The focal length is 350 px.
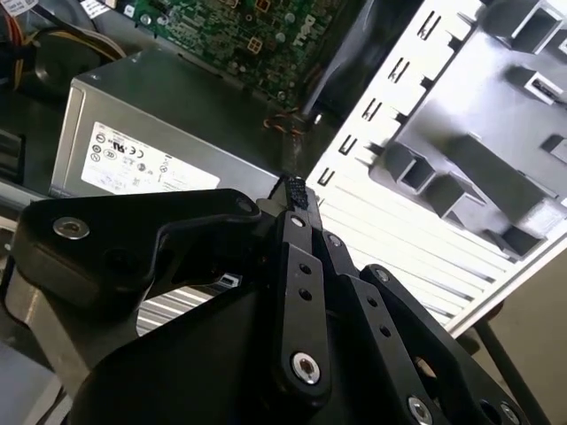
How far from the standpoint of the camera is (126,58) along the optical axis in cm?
24.8

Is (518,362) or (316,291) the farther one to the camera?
(518,362)

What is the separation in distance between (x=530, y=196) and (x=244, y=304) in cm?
26.0

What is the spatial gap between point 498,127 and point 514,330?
1.88 meters

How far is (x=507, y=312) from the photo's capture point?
171.3 centimetres

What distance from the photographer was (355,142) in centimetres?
18.9

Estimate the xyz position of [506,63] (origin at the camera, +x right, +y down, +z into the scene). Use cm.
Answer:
(20.7, -13.7, 32.0)

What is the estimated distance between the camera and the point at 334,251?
0.12 metres

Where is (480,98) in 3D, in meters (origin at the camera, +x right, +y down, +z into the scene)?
(0.193, -0.110, 0.338)

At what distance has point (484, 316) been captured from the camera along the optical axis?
64.44 inches

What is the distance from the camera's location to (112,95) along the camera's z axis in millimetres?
193

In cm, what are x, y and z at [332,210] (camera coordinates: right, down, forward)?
(5.9, -0.2, 41.3)

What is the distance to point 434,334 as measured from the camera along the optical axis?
0.10m

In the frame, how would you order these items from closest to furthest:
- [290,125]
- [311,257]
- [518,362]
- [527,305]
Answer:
[311,257] < [290,125] < [527,305] < [518,362]

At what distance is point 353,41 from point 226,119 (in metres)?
0.11

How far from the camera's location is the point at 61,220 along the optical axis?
71 mm

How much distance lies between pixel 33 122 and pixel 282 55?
0.23 meters

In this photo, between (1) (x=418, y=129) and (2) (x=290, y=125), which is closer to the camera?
(2) (x=290, y=125)

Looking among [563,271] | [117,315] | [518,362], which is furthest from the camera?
[518,362]

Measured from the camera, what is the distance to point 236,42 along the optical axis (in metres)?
0.31

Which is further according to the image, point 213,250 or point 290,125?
point 290,125

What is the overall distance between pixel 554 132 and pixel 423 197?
5.56 inches

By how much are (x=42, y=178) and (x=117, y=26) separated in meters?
0.16
